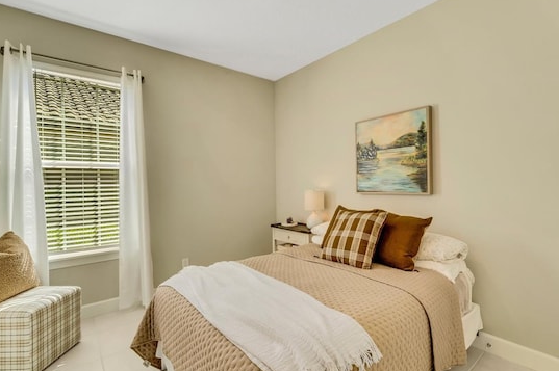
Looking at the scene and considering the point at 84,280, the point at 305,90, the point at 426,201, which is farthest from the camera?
the point at 305,90

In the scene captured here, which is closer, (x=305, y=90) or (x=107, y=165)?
(x=107, y=165)

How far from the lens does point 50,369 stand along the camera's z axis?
1957 millimetres

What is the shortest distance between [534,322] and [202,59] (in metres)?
3.79

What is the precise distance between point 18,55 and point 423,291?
3.44 meters

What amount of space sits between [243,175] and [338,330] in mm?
2730

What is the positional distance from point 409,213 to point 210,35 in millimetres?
2495

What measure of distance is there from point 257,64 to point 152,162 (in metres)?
1.66

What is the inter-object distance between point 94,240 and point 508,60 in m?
3.69

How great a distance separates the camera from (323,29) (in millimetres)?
2639

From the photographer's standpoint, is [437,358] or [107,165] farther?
[107,165]

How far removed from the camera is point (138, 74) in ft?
9.35

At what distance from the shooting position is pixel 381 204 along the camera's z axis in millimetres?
2635

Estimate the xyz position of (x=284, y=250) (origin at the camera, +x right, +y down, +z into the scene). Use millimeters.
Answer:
(50, 568, 2475)

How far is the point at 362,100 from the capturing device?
9.20 ft

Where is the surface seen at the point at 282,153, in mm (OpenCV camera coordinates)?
(49, -441, 3879)

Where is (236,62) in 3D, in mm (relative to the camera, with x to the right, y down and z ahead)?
(-497, -1450, 3371)

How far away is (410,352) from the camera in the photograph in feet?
4.28

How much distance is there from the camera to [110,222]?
2.87 m

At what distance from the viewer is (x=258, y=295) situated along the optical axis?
152 cm

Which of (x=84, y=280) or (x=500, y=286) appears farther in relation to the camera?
(x=84, y=280)

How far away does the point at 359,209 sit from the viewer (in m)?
2.83

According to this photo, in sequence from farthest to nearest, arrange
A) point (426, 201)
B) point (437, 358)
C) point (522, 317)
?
point (426, 201)
point (522, 317)
point (437, 358)
